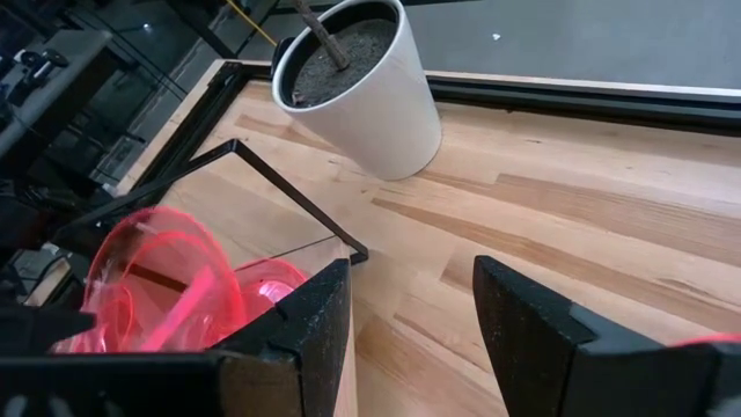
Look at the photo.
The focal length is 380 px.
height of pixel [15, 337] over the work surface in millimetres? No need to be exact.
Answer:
178
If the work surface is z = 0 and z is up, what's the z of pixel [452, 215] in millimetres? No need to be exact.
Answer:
0
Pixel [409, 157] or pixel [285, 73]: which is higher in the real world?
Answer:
pixel [285, 73]
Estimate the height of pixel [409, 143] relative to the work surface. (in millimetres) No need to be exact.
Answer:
46
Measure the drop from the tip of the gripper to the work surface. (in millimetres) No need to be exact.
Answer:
201
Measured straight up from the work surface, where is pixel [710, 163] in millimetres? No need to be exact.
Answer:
0
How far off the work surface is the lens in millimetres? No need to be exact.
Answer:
297
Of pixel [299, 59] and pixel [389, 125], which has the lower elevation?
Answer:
pixel [389, 125]
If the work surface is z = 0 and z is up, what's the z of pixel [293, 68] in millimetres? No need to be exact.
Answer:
127
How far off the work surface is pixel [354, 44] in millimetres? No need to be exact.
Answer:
120
